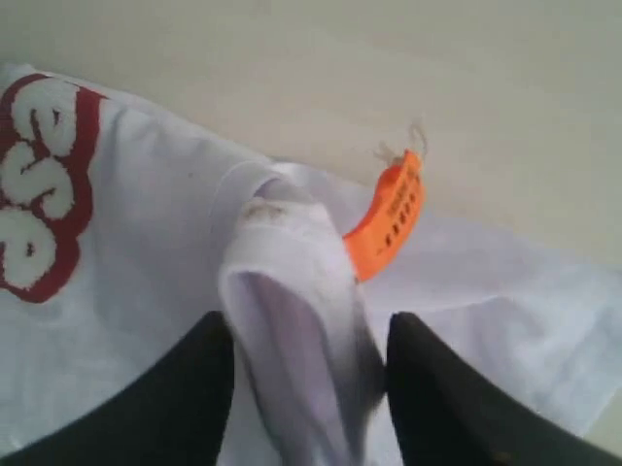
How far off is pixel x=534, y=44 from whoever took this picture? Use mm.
252mm
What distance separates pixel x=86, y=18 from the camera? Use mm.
304mm
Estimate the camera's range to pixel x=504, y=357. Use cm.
23.9cm
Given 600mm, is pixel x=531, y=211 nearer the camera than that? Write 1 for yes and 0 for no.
1
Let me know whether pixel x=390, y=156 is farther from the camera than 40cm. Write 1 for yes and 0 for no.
0
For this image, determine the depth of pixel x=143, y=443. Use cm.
6.5cm
